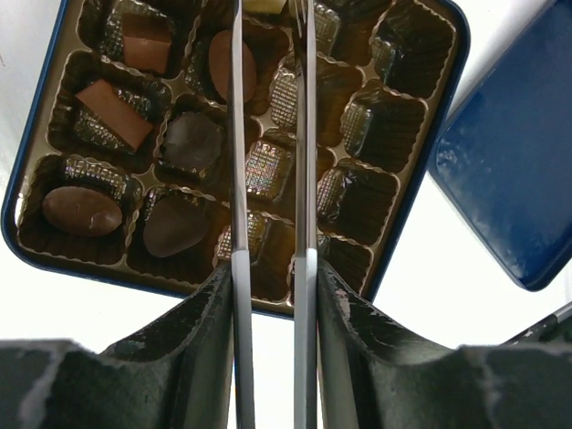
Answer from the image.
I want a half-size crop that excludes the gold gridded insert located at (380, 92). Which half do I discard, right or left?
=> right
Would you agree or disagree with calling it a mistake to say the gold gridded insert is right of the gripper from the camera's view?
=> disagree
